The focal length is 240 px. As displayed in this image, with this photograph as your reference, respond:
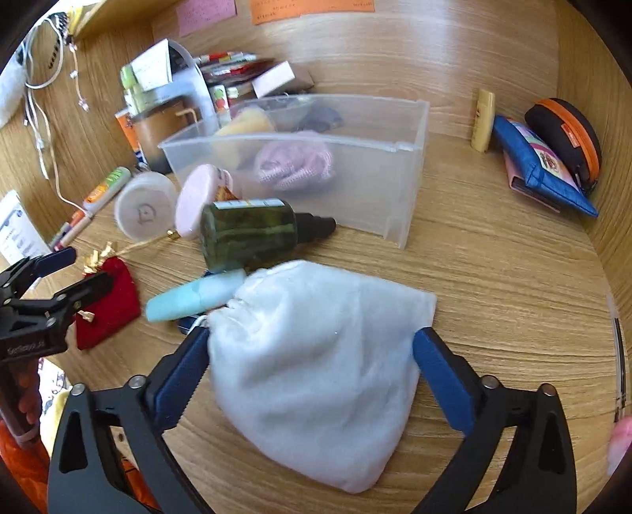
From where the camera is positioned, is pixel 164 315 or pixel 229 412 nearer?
pixel 229 412

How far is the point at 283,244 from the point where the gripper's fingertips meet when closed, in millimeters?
53

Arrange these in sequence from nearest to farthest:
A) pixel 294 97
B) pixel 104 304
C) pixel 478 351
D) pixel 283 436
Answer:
pixel 283 436, pixel 478 351, pixel 104 304, pixel 294 97

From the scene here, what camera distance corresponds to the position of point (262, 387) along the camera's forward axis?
3.28 inches

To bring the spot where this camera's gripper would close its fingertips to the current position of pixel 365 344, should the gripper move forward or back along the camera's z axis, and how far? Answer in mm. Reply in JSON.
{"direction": "back", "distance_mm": 33}

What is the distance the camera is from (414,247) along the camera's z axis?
16.8cm

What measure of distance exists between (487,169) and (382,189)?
0.741 feet

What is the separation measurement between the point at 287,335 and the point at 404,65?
0.404m

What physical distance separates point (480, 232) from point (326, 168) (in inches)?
5.52

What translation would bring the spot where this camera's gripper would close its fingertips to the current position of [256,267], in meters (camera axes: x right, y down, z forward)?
(-0.035, -0.033, 0.016)

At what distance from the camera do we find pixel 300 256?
6.80 inches

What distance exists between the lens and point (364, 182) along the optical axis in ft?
0.484

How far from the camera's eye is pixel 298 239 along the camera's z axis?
0.530 ft

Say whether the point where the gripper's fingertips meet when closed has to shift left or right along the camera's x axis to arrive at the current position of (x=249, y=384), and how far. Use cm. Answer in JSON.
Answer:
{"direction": "left", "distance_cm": 2.5}

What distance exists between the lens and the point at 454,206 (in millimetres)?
196

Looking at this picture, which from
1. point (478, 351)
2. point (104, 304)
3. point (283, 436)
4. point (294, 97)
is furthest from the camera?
point (294, 97)

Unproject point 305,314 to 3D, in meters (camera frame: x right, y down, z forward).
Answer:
(-0.003, 0.020, 0.093)

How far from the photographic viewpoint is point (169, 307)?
0.413ft

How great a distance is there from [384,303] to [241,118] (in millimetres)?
267

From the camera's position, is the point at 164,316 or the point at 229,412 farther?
the point at 164,316

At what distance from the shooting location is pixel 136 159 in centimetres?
38.7

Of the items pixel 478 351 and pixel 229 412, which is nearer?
pixel 229 412

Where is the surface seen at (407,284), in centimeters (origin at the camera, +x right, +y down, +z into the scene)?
(6.1, 1.4, 14.7)

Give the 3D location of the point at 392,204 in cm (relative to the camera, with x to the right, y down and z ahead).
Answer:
(5.2, -3.8, 14.9)

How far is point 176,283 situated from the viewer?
167 millimetres

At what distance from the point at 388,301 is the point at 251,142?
14.0 cm

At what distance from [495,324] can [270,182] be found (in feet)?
0.629
